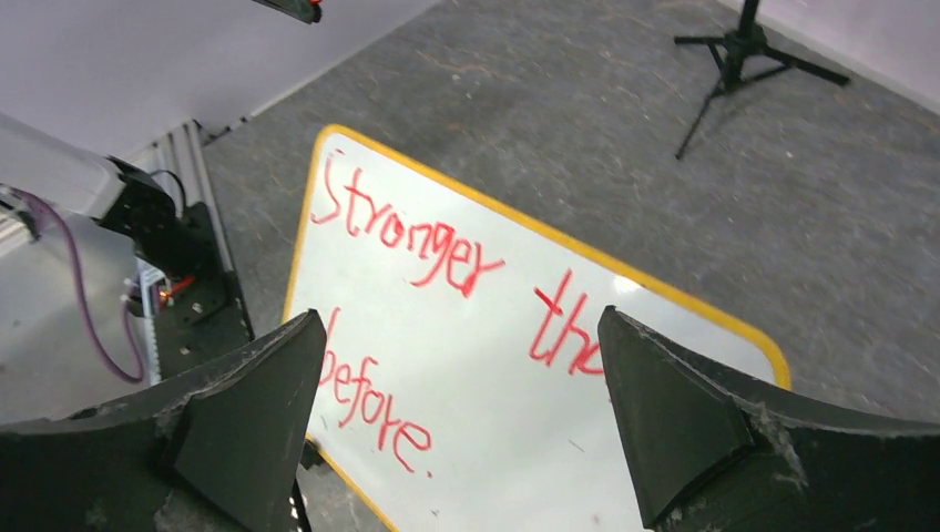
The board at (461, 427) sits 196 mm from the gripper's fingertips.
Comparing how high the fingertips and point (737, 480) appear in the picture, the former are higher.
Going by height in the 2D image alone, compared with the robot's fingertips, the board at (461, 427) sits lower.
